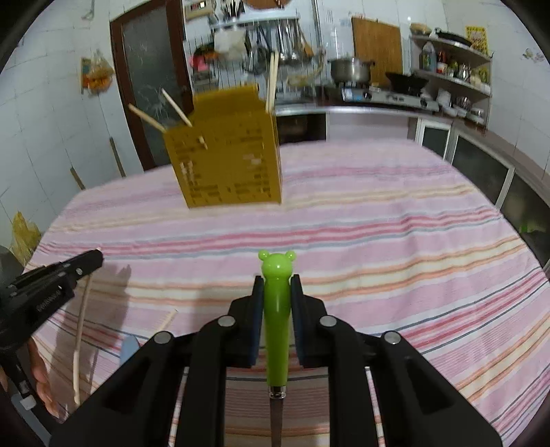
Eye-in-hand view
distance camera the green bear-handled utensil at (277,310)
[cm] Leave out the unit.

10.3

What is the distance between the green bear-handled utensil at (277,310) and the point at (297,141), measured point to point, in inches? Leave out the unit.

45.5

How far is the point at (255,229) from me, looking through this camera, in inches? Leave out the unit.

10.1

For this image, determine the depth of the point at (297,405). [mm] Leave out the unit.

109

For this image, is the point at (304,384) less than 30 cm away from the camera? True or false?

True

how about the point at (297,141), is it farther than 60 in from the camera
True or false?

False

